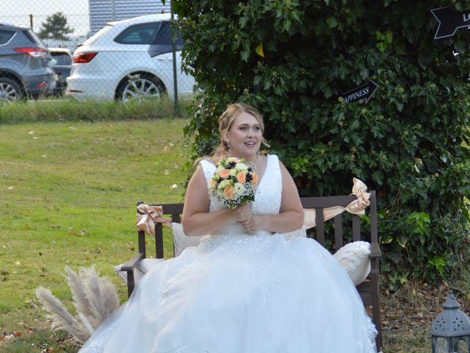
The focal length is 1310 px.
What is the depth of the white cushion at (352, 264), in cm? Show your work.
Edges: (341, 247), (365, 280)
Physical span ≈ 23.7 cm
Apparent span = sqrt((365 - 341)^2 + (280 - 247)^2) = 41 px
Distance from the camera = focal length * physical span / apparent span = 1310 * 23.7 / 41 = 757.2 cm
